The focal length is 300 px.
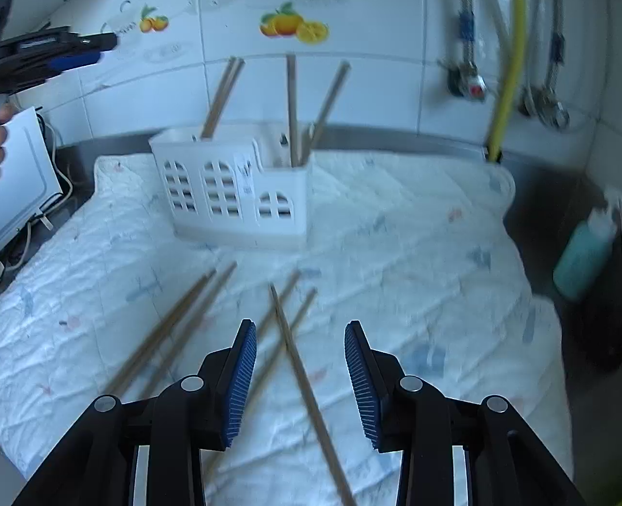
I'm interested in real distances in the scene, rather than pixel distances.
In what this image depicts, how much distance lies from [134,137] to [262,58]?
0.292 meters

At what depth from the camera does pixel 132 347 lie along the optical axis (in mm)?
251

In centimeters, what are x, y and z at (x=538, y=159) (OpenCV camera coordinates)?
(36.5, -14.8, 35.5)

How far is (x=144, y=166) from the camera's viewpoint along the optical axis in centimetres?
48.3

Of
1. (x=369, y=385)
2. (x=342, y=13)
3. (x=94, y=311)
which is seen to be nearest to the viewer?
(x=369, y=385)

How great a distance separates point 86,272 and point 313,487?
38.7cm

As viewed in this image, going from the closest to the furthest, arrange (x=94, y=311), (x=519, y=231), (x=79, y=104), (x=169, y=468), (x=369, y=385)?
(x=169, y=468) → (x=369, y=385) → (x=94, y=311) → (x=519, y=231) → (x=79, y=104)

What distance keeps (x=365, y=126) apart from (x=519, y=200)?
0.907ft

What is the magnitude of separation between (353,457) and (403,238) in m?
0.281

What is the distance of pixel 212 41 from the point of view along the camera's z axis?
358 mm

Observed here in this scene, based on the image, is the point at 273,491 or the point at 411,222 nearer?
the point at 273,491

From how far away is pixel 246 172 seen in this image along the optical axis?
1.000ft

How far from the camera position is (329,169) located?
1.411 feet

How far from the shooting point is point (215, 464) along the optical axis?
0.570 feet

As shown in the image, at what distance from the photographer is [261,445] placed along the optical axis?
0.620ft

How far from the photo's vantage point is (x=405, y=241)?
0.378m

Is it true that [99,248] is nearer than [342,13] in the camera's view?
No

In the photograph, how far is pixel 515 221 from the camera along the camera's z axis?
414mm

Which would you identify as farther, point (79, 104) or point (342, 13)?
point (79, 104)

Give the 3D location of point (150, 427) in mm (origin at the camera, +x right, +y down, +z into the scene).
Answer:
(-41, 46, 59)

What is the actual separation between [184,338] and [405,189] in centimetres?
35.4

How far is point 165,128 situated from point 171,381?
44.5 centimetres

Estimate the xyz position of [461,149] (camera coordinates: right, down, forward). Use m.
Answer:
(0.220, -0.150, 0.375)
